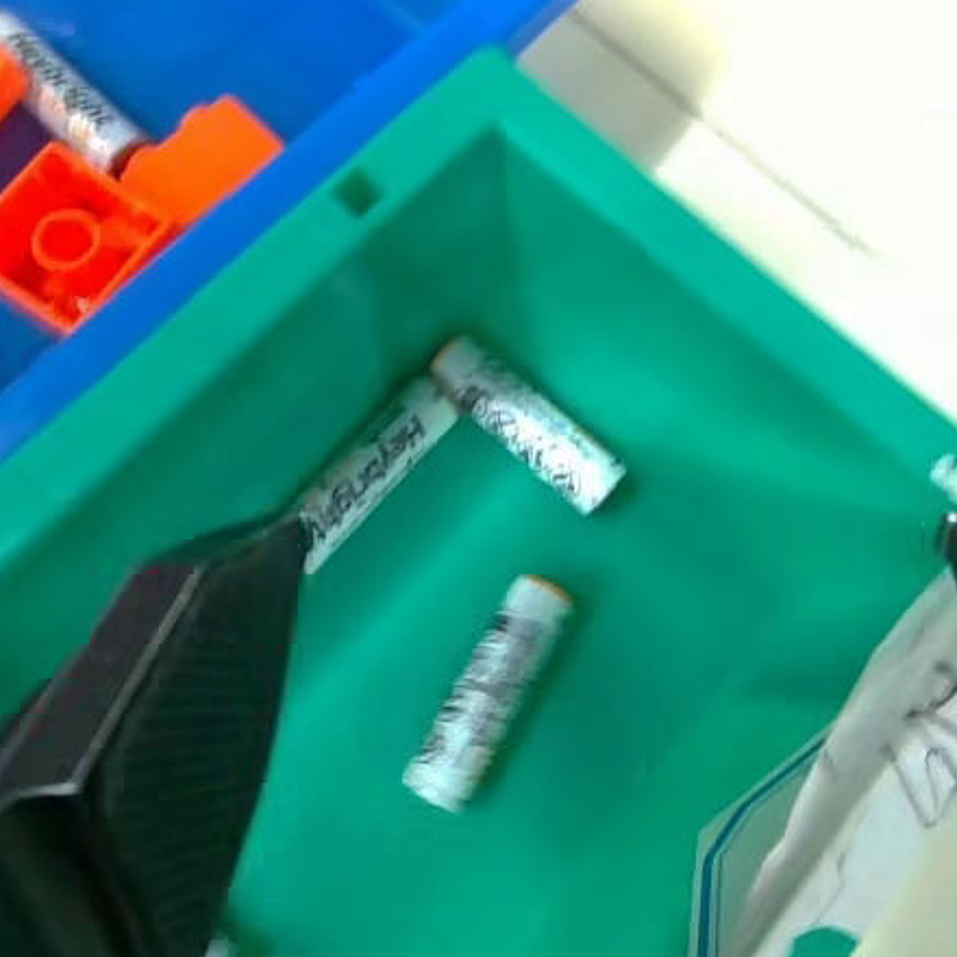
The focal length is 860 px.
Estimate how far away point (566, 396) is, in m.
0.191
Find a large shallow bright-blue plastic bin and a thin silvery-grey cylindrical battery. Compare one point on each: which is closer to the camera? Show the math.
Large shallow bright-blue plastic bin: at (325, 35), depth ≈ 21.6 cm
Thin silvery-grey cylindrical battery: at (68, 105), depth ≈ 19.3 cm
Depths: 19.3 < 21.6
Answer: thin silvery-grey cylindrical battery
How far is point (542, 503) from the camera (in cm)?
19.2
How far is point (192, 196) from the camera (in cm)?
18.9
